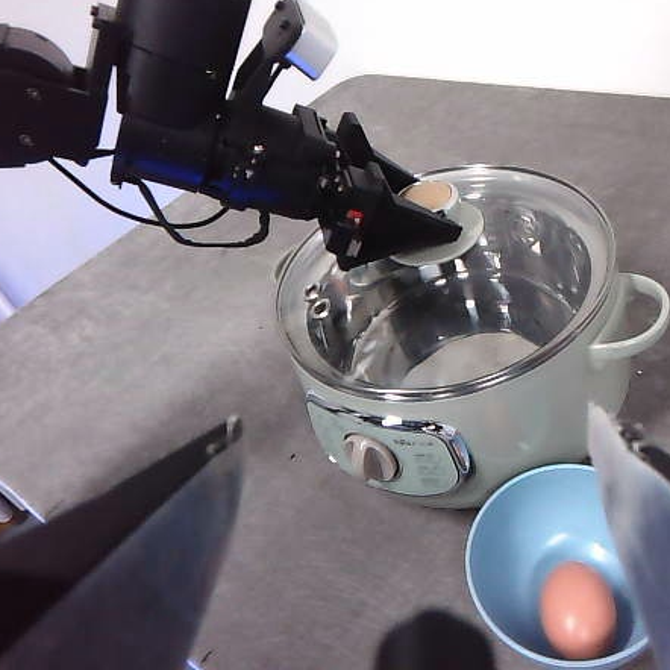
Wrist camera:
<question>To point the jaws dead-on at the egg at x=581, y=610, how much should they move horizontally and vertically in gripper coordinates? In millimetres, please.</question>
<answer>It's 87 millimetres right and 223 millimetres down in the gripper's frame.</answer>
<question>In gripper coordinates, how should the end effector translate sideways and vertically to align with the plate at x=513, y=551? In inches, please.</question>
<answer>You'd move 2.2 inches right and 8.9 inches down.</answer>
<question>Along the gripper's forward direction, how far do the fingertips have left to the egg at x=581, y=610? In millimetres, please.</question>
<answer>The egg at x=581, y=610: 178 millimetres.</answer>
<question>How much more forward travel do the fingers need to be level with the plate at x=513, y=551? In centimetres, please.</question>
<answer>22.8 centimetres.</answer>
